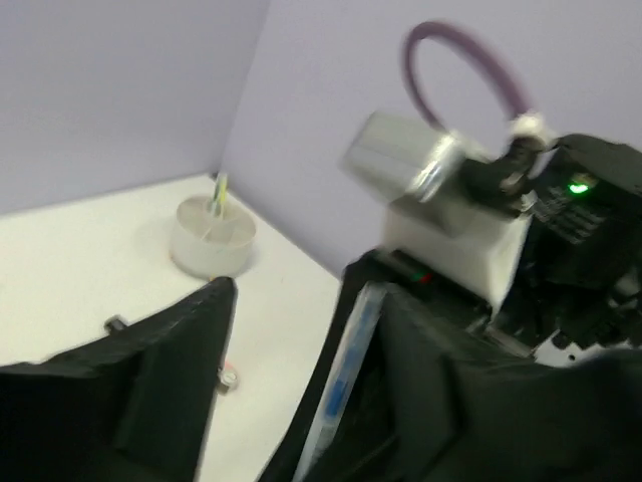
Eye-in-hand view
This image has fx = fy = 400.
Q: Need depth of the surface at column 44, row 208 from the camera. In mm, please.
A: ~682 mm.
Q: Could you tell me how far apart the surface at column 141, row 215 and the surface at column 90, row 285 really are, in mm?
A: ~207 mm.
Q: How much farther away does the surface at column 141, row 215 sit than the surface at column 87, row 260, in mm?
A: ~135 mm.
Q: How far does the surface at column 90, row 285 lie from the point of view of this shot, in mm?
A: ~602 mm.
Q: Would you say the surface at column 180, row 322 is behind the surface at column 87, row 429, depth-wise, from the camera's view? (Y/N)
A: Y.
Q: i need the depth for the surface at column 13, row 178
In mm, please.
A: ~621 mm.
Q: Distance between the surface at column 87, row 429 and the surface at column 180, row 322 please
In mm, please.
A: ~39 mm.
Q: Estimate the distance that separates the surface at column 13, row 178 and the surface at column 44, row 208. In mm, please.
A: ~74 mm.
